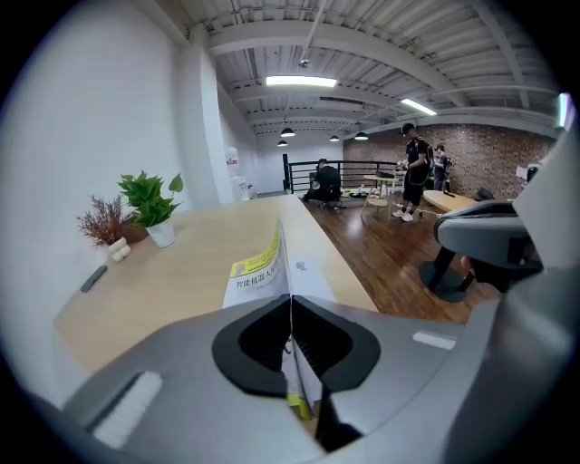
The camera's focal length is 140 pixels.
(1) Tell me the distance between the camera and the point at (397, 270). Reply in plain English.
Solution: 1.142 metres.
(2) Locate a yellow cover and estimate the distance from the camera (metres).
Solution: (261, 265), 0.290 metres
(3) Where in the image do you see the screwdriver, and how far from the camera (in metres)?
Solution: I can't find the screwdriver in this picture.
